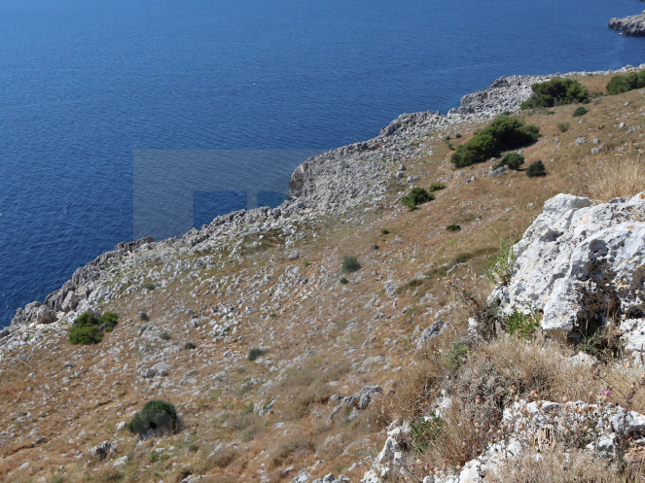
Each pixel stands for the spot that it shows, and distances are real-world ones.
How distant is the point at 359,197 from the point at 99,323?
21237 millimetres

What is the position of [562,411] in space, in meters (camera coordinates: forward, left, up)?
(5.99, -2.56, -1.86)

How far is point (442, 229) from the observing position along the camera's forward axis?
28419 millimetres

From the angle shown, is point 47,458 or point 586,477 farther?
point 47,458

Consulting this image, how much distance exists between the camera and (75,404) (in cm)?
2147

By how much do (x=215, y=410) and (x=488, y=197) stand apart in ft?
67.3

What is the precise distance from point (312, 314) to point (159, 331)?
28.7 ft

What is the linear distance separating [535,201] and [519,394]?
21.0 m

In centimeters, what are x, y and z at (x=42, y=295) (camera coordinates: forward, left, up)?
(4216, 2426, -472)

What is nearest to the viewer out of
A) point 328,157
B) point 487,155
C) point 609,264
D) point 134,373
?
point 609,264

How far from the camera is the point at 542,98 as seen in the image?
186 ft

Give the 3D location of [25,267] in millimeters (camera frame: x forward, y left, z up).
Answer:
(45617, 27878, -2469)

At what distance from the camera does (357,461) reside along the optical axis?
1064 cm

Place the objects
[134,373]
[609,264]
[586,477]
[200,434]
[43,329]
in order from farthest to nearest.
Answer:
[43,329], [134,373], [200,434], [609,264], [586,477]

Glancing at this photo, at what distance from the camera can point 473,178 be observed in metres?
36.4

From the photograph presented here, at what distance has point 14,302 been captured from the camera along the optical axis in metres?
41.2

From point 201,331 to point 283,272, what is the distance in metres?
6.15

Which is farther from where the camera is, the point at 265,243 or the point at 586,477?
the point at 265,243

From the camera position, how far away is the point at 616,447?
5366mm

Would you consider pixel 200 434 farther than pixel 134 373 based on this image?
No

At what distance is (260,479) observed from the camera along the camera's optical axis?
40.4 ft

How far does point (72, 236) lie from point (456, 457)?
51442 mm

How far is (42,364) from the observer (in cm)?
2564
